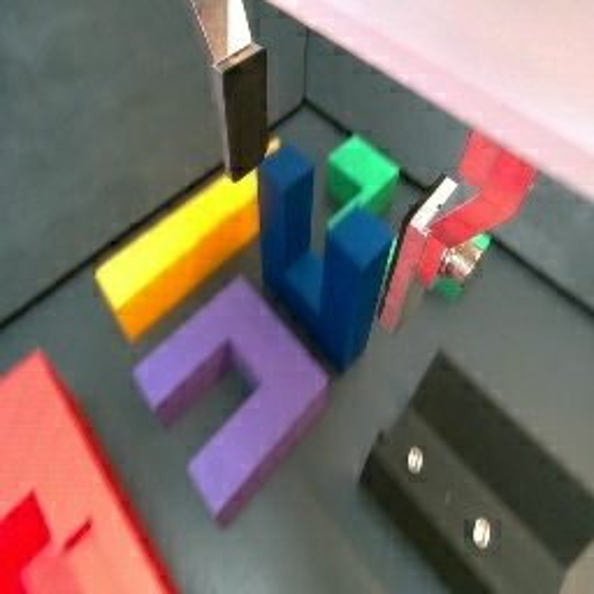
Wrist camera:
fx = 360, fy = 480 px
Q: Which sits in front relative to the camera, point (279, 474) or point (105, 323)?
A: Point (279, 474)
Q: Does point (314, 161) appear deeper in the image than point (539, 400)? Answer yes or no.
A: Yes
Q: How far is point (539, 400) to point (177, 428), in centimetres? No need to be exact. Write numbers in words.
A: Twenty-eight centimetres
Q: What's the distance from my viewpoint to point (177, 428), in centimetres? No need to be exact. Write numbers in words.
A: Twenty-seven centimetres
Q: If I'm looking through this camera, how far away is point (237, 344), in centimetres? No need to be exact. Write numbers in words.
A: Twenty-seven centimetres
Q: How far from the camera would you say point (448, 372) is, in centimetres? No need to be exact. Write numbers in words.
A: Twenty-six centimetres
